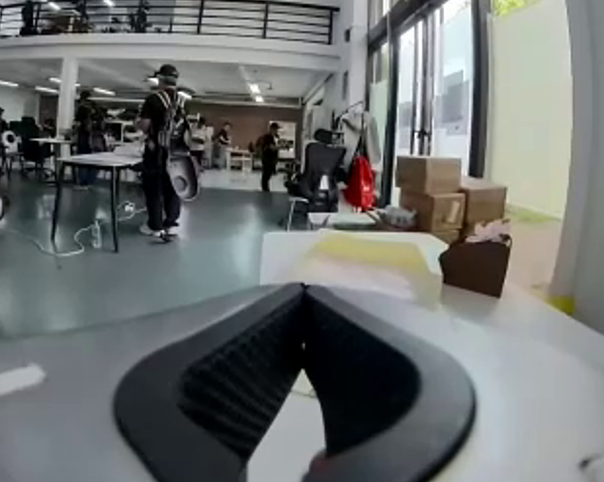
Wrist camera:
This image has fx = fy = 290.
Q: Compute the depth of the tray near column 360, row 258 in camera coordinates. I need it in metres. No need to be exact.
A: ~0.8m.
Q: How far back from the lens is the point at column 532, row 227? I need it in metres. No need to be exact.
A: ~1.4m.
Q: From where the camera stands, is the point at column 448, row 194 or the point at column 417, row 123 closer?
A: The point at column 448, row 194.
Q: Tell me the depth offset from the point at column 393, row 149 to the point at column 131, row 186. I need it in metres. No need to be exact.
A: ~1.2m.
Q: Distance from the tray near column 360, row 258 to the point at column 43, row 225? I need it in metres. No need to be exact.
A: ~3.3m.
